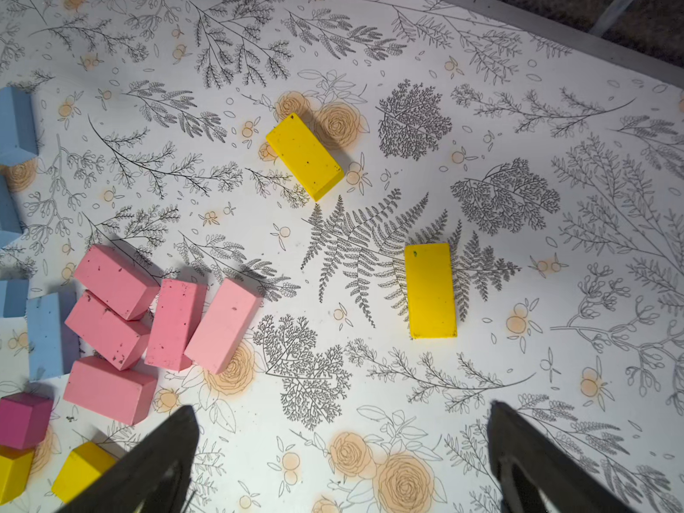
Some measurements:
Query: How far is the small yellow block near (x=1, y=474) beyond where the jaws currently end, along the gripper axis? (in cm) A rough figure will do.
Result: 6 centimetres.
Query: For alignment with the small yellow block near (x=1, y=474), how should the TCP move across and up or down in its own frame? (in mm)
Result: Left by 250 millimetres and down by 144 millimetres.
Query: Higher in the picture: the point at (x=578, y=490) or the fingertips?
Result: The fingertips.
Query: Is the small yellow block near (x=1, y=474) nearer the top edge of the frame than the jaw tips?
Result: No.
